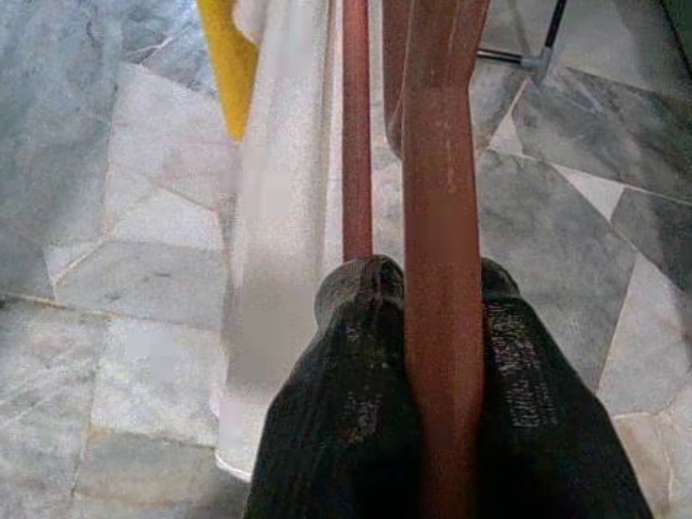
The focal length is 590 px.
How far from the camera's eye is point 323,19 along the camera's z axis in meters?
0.190

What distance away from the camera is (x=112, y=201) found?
908 millimetres

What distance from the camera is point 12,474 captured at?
684 millimetres

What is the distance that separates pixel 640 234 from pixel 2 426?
0.977m

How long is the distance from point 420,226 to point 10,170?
100.4 cm

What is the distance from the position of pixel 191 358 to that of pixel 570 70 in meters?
0.945

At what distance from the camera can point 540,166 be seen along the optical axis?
3.396 feet

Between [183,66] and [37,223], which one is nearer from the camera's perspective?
[37,223]

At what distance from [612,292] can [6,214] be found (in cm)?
92.0

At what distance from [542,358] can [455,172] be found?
2.5 centimetres

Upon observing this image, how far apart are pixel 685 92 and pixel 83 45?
46.78 inches

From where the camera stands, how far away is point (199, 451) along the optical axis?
716mm

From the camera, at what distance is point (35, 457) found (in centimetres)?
69.7

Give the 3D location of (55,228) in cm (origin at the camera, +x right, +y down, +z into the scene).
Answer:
(-41.7, -4.3, 87.3)

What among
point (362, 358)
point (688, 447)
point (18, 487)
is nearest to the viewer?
point (362, 358)

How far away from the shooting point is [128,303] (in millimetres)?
818

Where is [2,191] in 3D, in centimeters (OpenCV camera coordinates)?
(-50.6, -10.0, 89.9)

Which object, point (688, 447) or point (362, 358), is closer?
point (362, 358)

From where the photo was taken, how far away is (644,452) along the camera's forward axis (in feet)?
2.515

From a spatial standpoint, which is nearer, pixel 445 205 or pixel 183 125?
pixel 445 205

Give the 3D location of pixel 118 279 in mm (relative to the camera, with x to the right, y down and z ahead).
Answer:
(-316, 29, 838)

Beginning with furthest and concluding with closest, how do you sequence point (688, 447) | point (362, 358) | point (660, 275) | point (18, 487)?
point (660, 275)
point (688, 447)
point (18, 487)
point (362, 358)

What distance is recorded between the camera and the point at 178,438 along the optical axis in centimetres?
72.2
